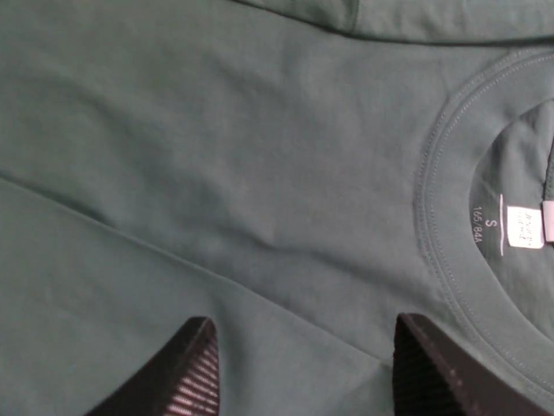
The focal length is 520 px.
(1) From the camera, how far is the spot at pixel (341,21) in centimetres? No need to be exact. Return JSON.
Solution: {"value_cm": 26}
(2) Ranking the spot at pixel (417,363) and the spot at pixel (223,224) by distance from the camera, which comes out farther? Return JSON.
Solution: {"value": "spot at pixel (223,224)"}
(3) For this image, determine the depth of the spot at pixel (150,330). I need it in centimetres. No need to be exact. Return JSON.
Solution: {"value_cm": 25}
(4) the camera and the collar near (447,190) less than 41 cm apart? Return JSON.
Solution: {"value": true}
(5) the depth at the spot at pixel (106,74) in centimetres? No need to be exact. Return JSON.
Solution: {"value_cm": 26}
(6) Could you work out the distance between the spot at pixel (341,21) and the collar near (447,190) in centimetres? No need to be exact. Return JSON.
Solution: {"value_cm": 10}
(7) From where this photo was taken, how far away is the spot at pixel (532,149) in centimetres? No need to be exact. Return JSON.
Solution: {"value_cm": 26}
